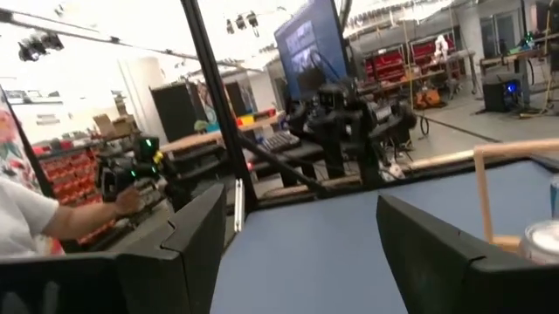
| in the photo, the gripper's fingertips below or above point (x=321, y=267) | above |
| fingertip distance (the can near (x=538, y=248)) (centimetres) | 27.0 |
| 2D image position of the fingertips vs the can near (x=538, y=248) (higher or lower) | higher |
